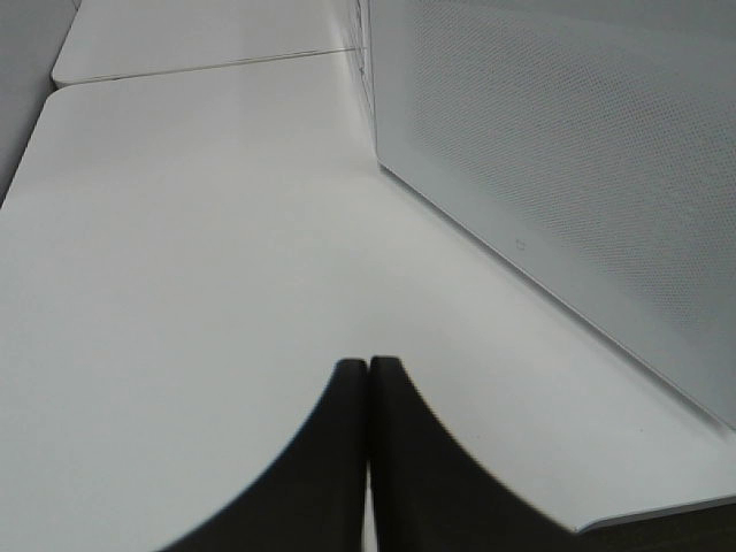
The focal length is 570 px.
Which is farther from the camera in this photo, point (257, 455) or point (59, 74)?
point (59, 74)

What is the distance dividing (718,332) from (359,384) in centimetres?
27.9

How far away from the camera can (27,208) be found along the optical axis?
0.529 metres

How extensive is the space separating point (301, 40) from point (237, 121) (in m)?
0.179

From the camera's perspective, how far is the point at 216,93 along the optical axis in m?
0.643

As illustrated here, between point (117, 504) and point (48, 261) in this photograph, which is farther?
point (48, 261)

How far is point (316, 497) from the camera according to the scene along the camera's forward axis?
0.069m

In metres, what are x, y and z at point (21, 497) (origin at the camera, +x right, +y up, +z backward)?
(-0.208, -0.149, -0.346)

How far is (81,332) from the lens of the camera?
0.427m

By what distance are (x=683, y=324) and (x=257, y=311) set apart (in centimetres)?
28.3

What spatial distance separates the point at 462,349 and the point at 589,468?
10.5 centimetres

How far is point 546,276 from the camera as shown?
0.411 meters

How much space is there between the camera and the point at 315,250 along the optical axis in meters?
0.468

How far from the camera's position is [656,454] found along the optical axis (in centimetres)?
33.9

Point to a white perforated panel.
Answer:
(552, 151)

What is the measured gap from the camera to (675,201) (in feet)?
0.943

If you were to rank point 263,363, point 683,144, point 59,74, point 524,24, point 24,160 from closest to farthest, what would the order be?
1. point 683,144
2. point 524,24
3. point 263,363
4. point 24,160
5. point 59,74

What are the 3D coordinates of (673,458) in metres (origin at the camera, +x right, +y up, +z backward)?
(0.181, -0.122, -0.337)
